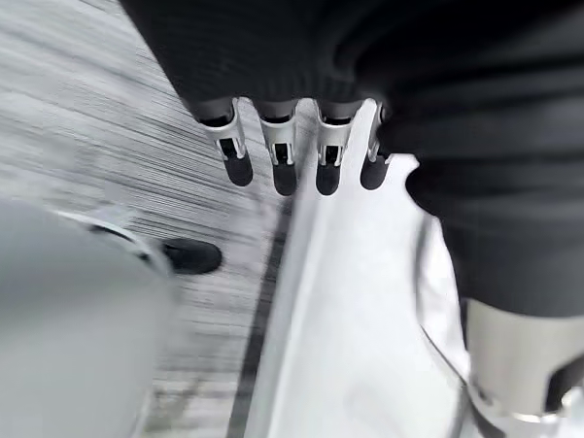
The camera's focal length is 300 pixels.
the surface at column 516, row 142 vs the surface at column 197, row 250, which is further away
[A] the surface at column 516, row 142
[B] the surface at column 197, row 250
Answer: [B]
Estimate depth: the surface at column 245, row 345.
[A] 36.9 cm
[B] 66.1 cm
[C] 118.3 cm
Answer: [B]
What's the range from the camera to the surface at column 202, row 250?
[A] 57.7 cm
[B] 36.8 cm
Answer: [A]
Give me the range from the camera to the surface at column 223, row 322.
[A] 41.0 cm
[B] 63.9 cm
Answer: [B]
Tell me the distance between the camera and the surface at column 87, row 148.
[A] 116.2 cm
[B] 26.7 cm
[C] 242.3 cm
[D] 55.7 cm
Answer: [D]
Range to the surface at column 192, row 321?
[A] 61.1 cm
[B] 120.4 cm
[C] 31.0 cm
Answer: [A]
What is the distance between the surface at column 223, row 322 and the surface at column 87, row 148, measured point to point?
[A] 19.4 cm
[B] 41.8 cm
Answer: [B]
